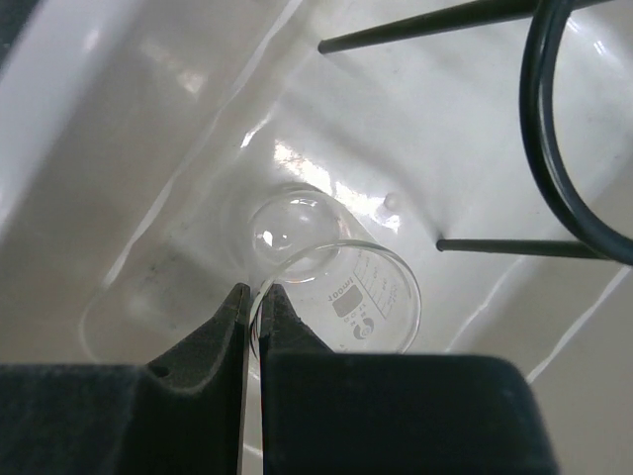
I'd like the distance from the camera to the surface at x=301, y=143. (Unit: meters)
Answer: 0.201 meters
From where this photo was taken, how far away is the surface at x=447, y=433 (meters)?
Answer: 0.031 meters
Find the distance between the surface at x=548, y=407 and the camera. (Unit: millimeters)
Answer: 190 millimeters
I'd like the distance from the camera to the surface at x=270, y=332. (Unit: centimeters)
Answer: 9.5 centimeters
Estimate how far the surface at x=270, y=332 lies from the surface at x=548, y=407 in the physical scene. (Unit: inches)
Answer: 6.0 inches
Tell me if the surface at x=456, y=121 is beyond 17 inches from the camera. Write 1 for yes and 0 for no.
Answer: 0
